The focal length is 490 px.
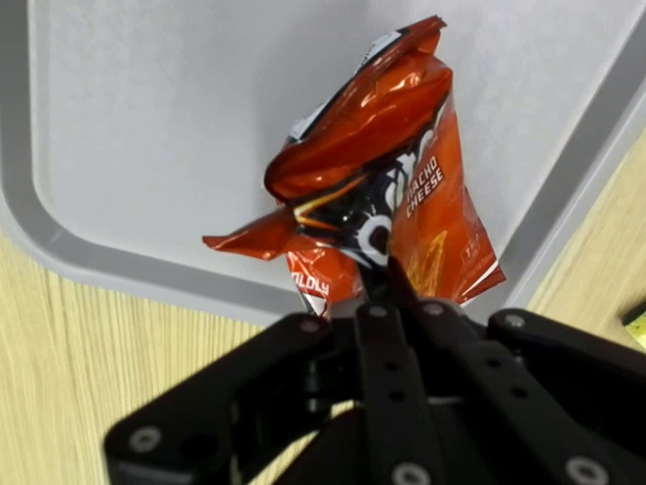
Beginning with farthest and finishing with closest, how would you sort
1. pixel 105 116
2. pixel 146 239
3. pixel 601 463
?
pixel 146 239 → pixel 105 116 → pixel 601 463

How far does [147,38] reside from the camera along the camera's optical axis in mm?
225

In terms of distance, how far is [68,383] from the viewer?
1.161 ft

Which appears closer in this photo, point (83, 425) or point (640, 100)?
point (640, 100)

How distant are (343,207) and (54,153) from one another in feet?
0.611

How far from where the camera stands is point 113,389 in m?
0.356

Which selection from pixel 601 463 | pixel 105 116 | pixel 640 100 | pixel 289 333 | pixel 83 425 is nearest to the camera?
pixel 601 463

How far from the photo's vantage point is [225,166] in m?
0.259

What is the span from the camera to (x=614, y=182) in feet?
0.870

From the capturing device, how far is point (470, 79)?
0.235m

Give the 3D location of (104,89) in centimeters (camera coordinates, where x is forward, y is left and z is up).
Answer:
(23.7, 10.9, 7.6)

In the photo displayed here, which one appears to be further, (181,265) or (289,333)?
(181,265)

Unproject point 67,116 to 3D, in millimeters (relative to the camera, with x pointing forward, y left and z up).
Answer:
(245, 132, 65)

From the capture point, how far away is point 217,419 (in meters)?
0.088

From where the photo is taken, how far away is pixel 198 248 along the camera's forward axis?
286 mm

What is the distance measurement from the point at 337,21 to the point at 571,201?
0.144 metres

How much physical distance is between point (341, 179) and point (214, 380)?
0.079 metres

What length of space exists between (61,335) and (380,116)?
0.285m

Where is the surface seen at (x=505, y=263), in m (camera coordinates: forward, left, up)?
(0.284, -0.102, -0.012)

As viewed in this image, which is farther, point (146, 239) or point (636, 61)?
point (146, 239)

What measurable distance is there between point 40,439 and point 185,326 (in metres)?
0.188

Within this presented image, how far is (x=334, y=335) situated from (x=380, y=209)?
0.159ft

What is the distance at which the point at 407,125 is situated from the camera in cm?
15.6
